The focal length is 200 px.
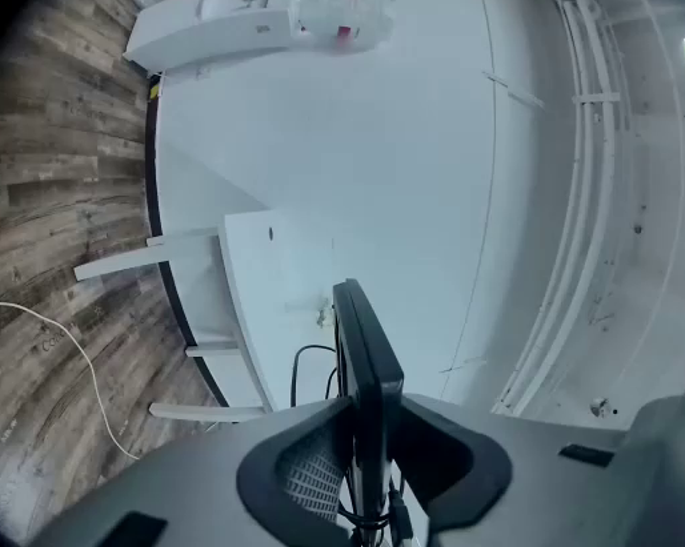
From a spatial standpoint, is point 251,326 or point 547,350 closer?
point 251,326

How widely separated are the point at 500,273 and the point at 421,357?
1.00m

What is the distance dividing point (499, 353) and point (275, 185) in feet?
8.43

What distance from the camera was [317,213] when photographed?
1.10 meters

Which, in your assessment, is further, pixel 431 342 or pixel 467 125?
pixel 431 342

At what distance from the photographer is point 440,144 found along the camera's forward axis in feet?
3.41

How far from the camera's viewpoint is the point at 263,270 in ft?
2.72

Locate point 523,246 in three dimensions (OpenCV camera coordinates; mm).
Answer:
(1545, -270, 1331)

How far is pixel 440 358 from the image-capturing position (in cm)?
159.3

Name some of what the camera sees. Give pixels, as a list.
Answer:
- keyboard [365,378]

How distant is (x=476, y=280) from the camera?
136.9cm

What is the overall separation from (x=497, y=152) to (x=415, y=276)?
109.9 centimetres

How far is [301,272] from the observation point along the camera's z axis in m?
1.20

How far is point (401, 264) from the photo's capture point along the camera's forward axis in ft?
4.12

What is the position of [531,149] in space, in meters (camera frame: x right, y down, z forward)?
(1.444, -1.053, 1.063)

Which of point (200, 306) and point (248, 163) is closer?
point (248, 163)

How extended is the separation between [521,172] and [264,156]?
178.8cm

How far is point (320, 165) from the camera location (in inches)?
40.50
